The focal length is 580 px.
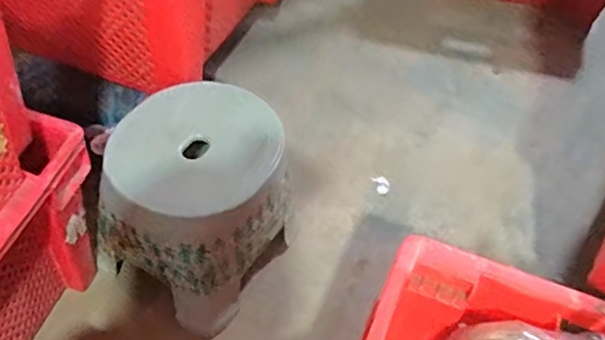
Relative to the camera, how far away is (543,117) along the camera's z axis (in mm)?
1265

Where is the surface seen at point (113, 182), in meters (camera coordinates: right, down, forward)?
(-0.254, 0.016, 0.744)

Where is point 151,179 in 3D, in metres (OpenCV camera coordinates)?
(-0.206, 0.013, 0.759)

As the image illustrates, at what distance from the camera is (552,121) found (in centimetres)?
126.1

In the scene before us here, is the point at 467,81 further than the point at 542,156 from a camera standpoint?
Yes

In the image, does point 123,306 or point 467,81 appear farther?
point 467,81

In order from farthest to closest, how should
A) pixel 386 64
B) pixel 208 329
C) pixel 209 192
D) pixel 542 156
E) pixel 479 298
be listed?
pixel 386 64 > pixel 542 156 > pixel 208 329 > pixel 209 192 > pixel 479 298

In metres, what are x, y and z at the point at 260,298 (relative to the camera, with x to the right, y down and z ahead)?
(-0.069, 0.203, 0.890)

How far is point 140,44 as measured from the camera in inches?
31.95

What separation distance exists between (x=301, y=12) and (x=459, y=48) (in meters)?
0.366

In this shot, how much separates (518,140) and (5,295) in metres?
0.971

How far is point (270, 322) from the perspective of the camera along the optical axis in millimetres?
872

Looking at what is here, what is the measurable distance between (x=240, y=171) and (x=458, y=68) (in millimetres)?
740

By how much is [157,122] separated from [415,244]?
1.305 ft

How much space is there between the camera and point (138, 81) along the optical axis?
83.9 cm

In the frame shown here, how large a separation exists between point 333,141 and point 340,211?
6.06 inches

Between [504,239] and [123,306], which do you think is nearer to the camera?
[123,306]

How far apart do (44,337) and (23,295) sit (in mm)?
103

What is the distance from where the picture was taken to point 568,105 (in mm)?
1307

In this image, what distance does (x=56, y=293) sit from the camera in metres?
0.837

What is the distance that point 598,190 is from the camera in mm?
1114

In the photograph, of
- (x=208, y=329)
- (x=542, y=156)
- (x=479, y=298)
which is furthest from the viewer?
(x=542, y=156)

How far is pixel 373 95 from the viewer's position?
1.250m
